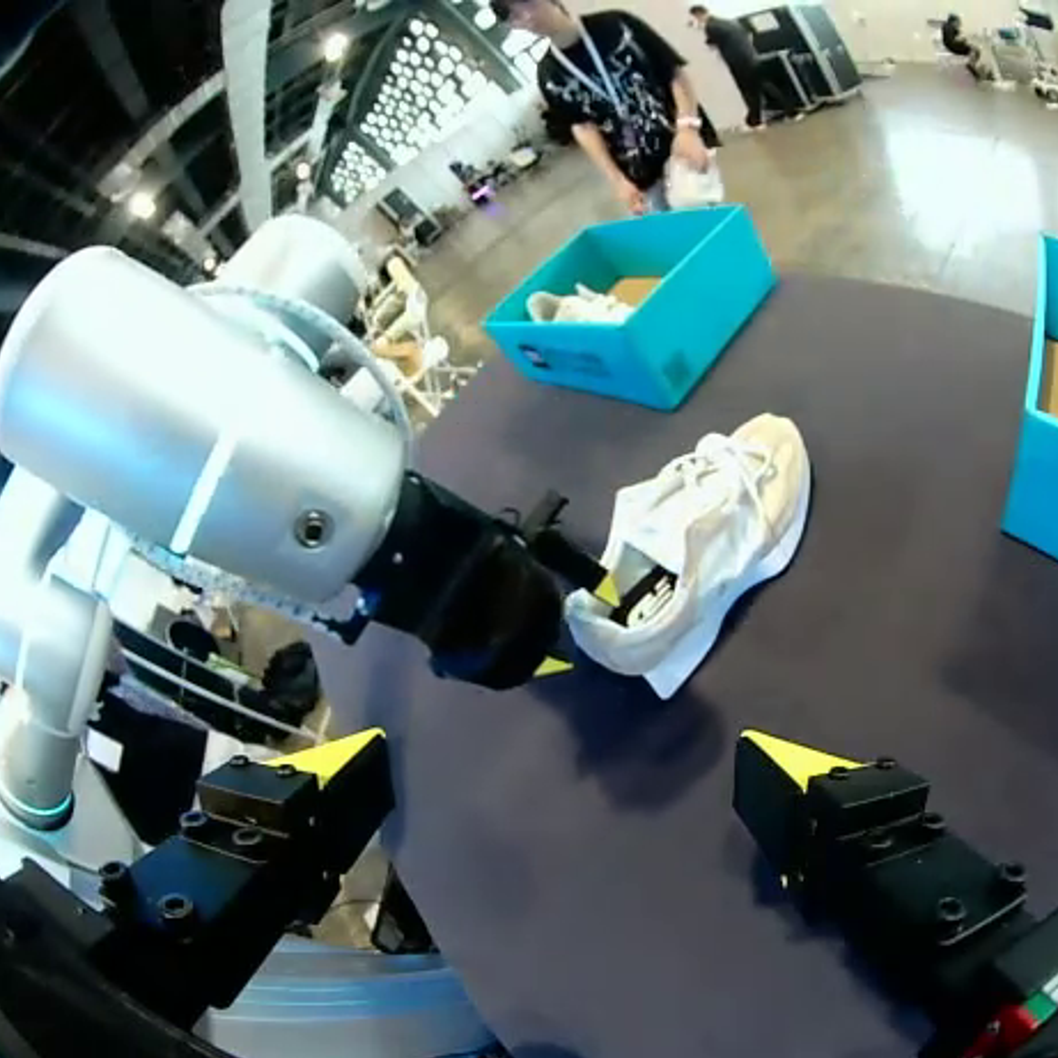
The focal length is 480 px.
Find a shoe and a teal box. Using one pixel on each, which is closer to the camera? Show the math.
Shoe: pixel (712, 526), depth ≈ 34.8 cm
Teal box: pixel (708, 258), depth ≈ 50.0 cm
Comparison: 34.8 < 50.0
Closer to the camera: shoe
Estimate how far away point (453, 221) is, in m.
5.962
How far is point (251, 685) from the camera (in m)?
2.707
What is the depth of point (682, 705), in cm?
39.2
